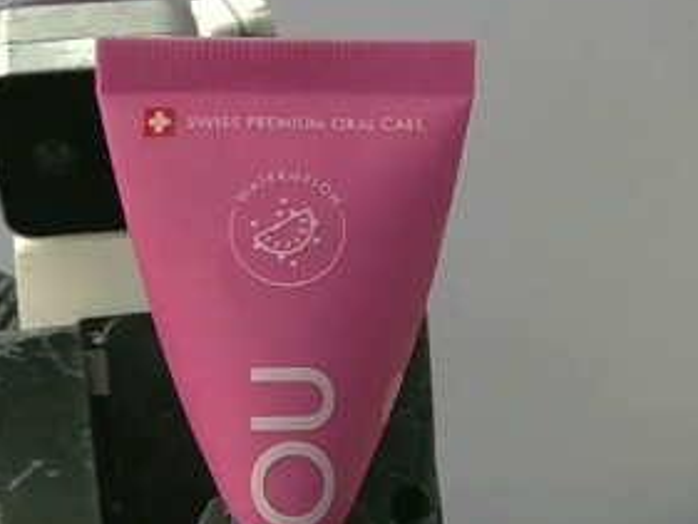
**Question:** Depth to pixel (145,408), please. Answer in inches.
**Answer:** 7.8

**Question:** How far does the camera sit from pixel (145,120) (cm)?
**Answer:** 12.5

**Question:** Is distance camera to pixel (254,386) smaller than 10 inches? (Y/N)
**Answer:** Y

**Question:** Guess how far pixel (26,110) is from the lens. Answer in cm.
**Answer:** 20.2

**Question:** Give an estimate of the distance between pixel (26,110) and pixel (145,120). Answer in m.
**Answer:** 0.086

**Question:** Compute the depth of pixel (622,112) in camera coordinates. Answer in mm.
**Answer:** 639

